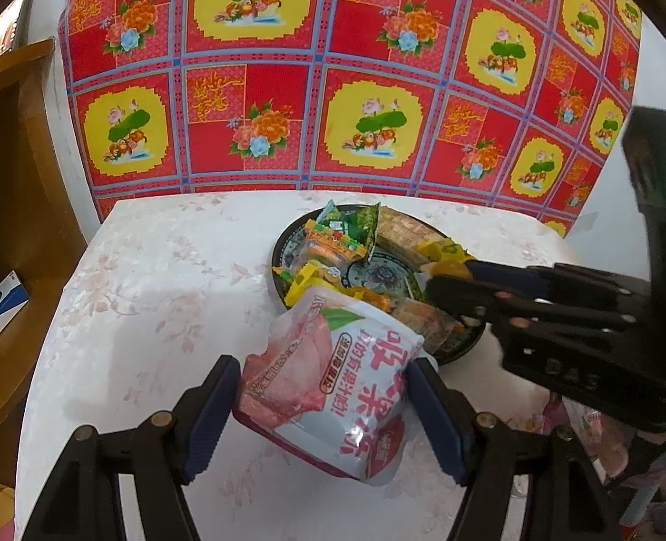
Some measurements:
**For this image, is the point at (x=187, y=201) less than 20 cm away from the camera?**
no

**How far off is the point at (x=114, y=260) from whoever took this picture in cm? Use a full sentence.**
In this image, the depth of the point at (x=114, y=260) is roughly 20.8 cm.

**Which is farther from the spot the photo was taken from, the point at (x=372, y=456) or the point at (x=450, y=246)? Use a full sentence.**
Between the point at (x=450, y=246) and the point at (x=372, y=456), the one that lies farther from the camera is the point at (x=450, y=246).

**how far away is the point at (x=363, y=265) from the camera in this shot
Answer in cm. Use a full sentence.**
The camera sees the point at (x=363, y=265) at a depth of 24.3 cm.

